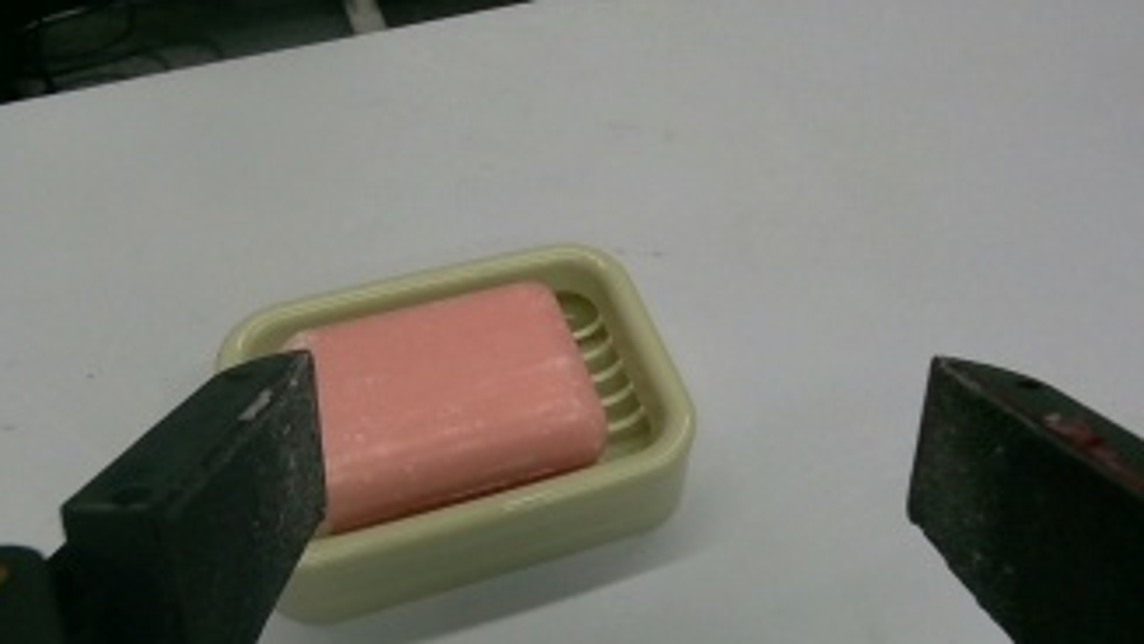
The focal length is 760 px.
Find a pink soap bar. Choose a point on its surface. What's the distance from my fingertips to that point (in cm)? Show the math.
Where the fingertips would meet: pixel (607, 401), depth ≈ 11.4 cm
Pink soap bar: pixel (463, 411), depth ≈ 18.7 cm
Ahead = object depth − fingertip depth = 18.7 − 11.4 = 7.3 cm
Right of the fingertips ≈ -2.9 cm
Down from the fingertips ≈ 0.7 cm
Distance = √(ahead² + right² + down²) = √(7.3² + (-2.9)² + 0.7²) = 7.9 cm
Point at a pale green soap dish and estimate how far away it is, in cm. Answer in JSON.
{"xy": [376, 568], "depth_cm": 18.4}
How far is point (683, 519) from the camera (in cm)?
21.8
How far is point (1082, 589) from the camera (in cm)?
7.0
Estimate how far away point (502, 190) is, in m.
0.30
